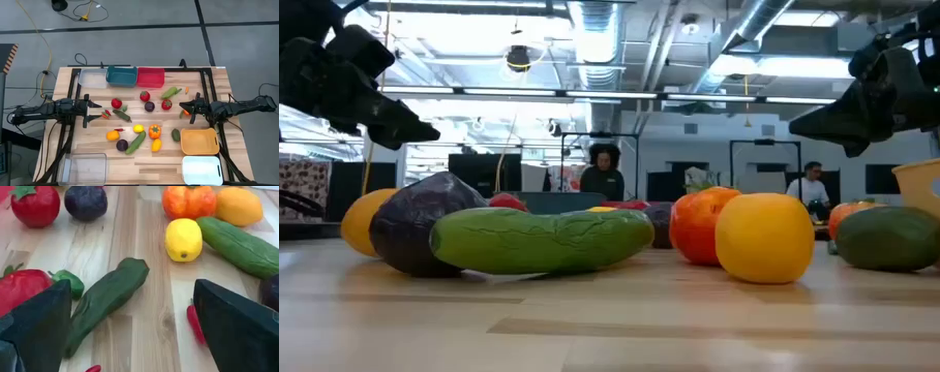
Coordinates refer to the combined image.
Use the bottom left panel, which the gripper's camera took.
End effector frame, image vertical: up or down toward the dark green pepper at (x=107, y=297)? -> Down, in its own frame.
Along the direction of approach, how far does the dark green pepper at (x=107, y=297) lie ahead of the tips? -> Roughly 114 mm.
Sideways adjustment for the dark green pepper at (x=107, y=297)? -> 13 mm left, more or less.
